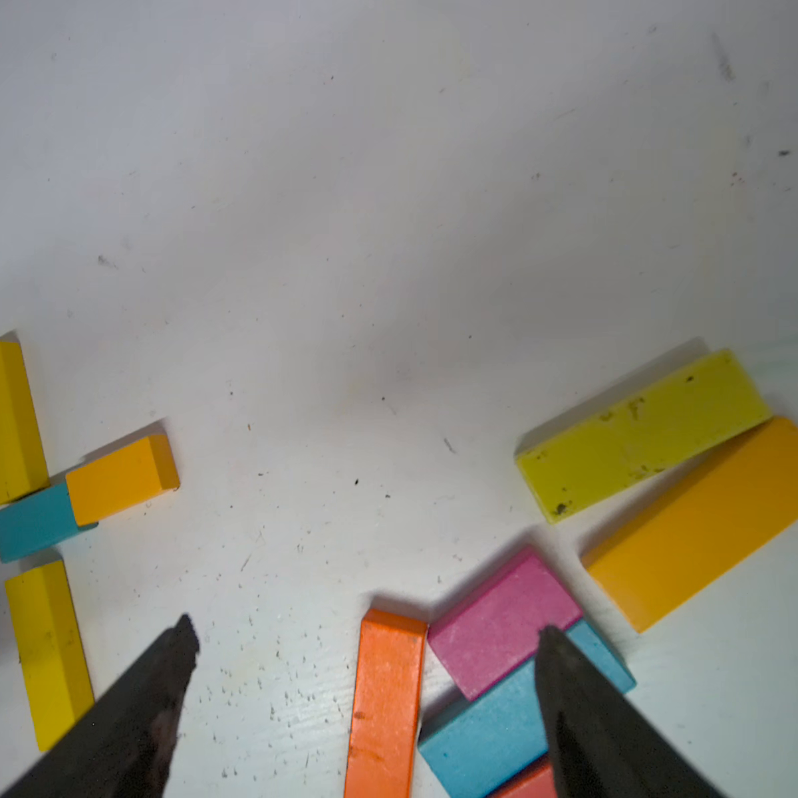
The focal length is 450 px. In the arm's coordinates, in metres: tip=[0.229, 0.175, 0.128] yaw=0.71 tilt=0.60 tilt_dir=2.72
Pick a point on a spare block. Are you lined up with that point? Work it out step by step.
Spare block: pixel (709, 526)
Spot straight below the gripper: (424, 532)
Offset right in the picture ≈ 0.110 m
Offset up in the picture ≈ 0.011 m
Picture right, in the arm's axes = (cos(yaw), sin(yaw)) = (cos(0.71), sin(0.71)) = (0.758, 0.652)
Picture up, in the arm's axes = (-sin(yaw), cos(yaw)) = (-0.652, 0.758)
Move = offset right * picture right + offset up * picture up = 0.110 * (0.758, 0.652) + 0.011 * (-0.652, 0.758) = (0.076, 0.080) m
New position = tip + move = (0.229, 0.175) + (0.076, 0.080) = (0.305, 0.255) m
Length of the move = sqrt(0.076^2 + 0.080^2) = 0.110 m
Lined up (within 0.02 m)? 0.110 >= 0.02, so no
